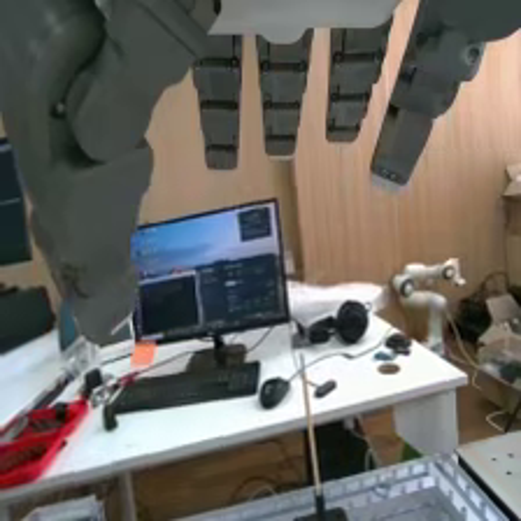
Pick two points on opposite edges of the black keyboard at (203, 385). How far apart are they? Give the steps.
True size ≈ 44.3 cm
Opposite edges: (116, 398), (259, 378)
Size in pixels = √((259 − 116)² + (398 − 378)²) = 144 px
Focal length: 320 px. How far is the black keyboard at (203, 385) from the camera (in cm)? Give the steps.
Distance from the camera = focal length × true size / size in pixels = 320 × 44.3 / 144 = 98.4 cm
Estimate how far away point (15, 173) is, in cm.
108.8
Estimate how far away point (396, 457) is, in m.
1.74
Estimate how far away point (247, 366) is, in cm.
100.9
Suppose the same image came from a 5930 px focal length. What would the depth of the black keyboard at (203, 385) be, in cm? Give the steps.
Distance from the camera = focal length × true size / size in pixels = 5930 × 44.3 / 144 = 1824.3 cm
